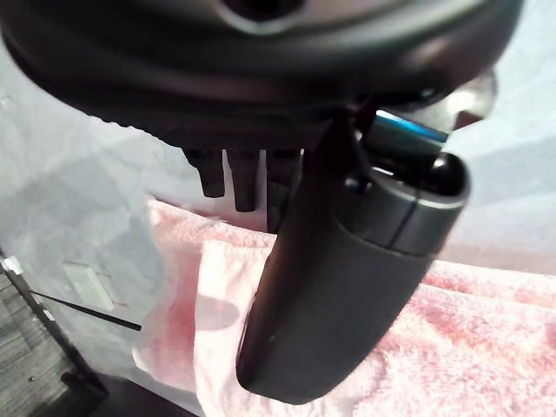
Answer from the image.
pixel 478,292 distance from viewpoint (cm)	12.2
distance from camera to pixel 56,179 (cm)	34.0
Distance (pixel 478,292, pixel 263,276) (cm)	10.7
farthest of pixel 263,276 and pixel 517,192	pixel 517,192
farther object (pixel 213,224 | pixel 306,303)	pixel 213,224
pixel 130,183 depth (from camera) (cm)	27.5
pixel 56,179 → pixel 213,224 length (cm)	27.7
